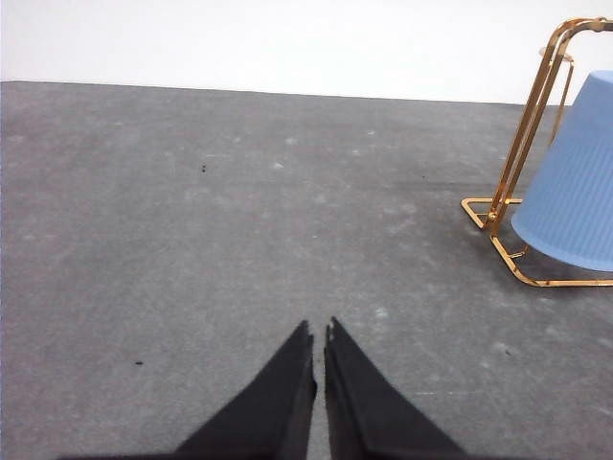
(1) Find the distance between the rack @ column 526, row 144 and pixel column 572, row 220. [cm] Leave out the unit.
Solution: 8.0
(2) How far back from the lens is the rack @ column 526, row 144 (cm)? Leave out the unit.
Solution: 33.0
(3) The cup @ column 574, row 187 vs pixel column 286, row 193, which is nearer the lens?
Solution: cup @ column 574, row 187
